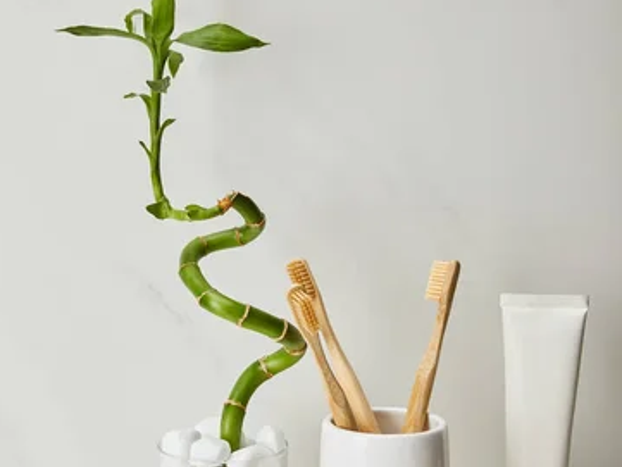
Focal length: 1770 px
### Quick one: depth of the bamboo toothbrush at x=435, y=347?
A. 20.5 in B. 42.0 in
B. 42.0 in

